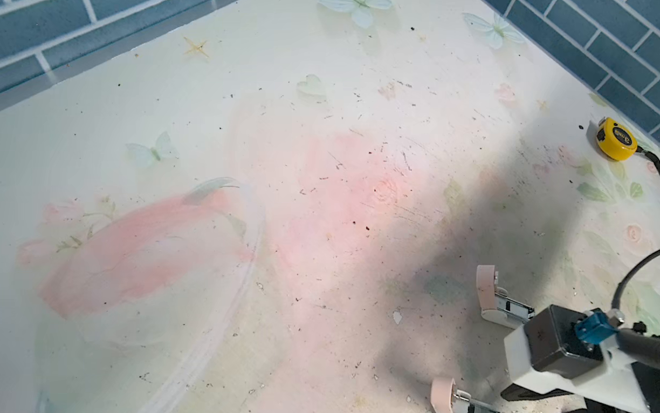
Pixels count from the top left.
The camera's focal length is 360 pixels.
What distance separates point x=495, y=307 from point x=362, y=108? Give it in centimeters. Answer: 27.8
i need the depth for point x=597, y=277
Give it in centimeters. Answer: 41.1
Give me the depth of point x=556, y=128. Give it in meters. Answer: 0.533
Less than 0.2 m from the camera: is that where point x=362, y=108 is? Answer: no
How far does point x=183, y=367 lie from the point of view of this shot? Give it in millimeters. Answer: 301
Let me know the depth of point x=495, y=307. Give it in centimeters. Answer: 34.2
